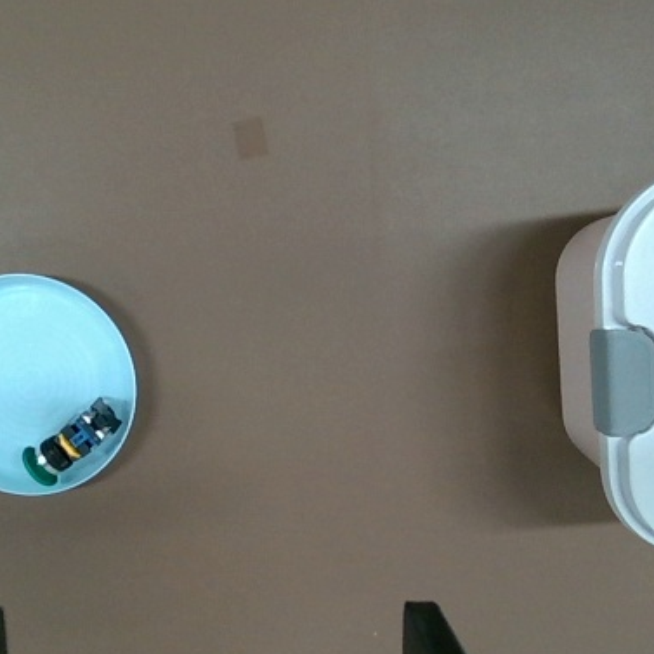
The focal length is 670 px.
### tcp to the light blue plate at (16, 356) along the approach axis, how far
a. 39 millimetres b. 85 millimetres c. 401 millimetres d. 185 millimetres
c

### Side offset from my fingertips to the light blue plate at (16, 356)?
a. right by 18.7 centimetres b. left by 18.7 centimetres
b

